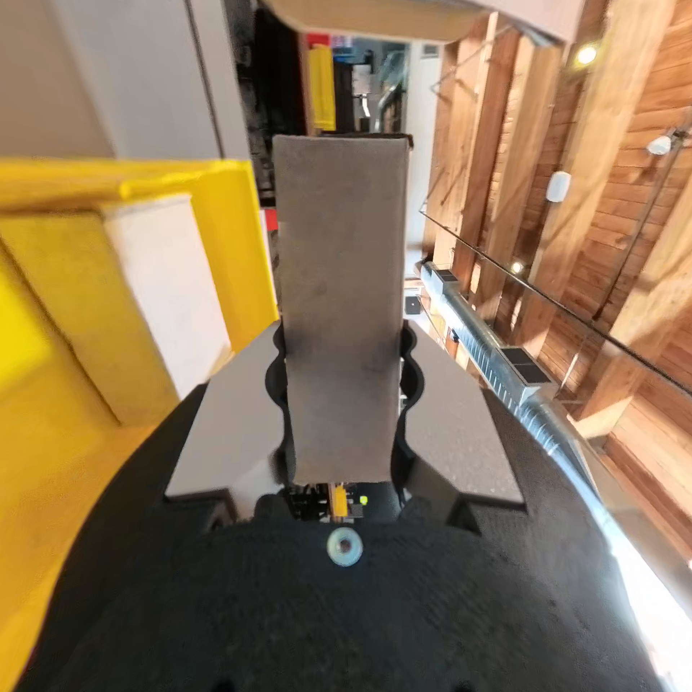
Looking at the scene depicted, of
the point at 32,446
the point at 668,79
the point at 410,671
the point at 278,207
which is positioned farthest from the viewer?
the point at 668,79

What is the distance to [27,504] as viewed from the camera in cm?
15.6

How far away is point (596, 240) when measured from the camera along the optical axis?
295.2cm

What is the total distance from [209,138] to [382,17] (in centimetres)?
26.6

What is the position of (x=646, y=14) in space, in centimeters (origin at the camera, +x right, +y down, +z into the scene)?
(227.0, -250.5, 219.4)

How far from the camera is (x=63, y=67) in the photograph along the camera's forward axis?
0.19 meters

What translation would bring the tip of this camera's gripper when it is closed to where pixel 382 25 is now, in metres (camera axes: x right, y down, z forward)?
(0.033, -0.273, 0.107)

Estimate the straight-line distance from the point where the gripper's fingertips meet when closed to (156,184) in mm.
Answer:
138

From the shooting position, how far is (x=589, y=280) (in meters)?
3.05

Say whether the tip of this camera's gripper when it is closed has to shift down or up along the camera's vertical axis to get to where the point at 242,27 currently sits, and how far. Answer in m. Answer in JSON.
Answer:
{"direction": "up", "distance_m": 3.022}

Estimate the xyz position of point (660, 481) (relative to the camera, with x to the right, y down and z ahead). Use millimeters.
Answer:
(2642, 1141, 2442)

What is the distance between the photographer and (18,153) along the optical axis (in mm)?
163

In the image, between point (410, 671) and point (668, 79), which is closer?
point (410, 671)

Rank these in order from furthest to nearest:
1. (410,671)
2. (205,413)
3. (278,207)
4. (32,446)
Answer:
(32,446)
(278,207)
(205,413)
(410,671)

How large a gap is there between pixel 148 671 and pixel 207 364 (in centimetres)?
23.6

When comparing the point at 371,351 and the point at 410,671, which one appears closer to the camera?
the point at 410,671

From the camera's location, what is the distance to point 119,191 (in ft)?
0.48

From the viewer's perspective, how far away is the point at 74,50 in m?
0.20

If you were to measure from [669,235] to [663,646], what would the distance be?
2.52 metres

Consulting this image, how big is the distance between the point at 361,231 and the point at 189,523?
10.4cm

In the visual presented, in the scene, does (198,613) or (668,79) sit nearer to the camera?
(198,613)

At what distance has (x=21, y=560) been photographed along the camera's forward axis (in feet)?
0.50

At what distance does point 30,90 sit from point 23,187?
0.15 metres

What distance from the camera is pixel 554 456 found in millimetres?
2422

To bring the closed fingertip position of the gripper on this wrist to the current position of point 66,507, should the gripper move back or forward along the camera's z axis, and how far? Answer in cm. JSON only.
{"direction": "forward", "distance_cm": 2.4}

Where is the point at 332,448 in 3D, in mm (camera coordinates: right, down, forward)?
(-6, 50, 141)

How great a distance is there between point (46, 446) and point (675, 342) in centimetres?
346.5
